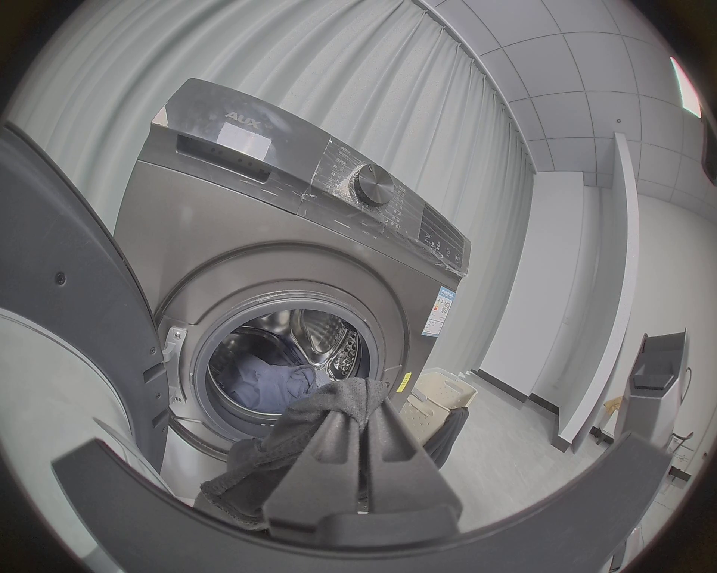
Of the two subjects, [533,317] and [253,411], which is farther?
[533,317]

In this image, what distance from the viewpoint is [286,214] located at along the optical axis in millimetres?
218

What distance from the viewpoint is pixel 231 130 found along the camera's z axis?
0.156 metres

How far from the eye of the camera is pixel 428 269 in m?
0.354

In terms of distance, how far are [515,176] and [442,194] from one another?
5.109ft

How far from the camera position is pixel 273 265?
0.238 m

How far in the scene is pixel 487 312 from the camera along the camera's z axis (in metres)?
1.790

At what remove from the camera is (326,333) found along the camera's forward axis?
2.105 feet

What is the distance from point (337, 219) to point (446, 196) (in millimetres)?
1107

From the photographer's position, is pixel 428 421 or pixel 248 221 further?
pixel 428 421

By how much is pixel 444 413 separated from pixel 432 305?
18.58 inches

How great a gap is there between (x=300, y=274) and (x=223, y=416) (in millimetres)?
289

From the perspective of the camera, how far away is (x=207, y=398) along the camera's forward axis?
22.3cm

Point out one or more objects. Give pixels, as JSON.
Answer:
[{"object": "grey garment", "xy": [298, 440]}]

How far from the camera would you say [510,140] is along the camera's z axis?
150.4 cm

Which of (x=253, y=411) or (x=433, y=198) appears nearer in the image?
(x=253, y=411)

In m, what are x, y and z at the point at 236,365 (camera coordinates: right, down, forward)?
(-0.315, 0.207, 0.427)

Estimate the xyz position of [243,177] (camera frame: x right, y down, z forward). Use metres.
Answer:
(-0.131, -0.124, 0.183)
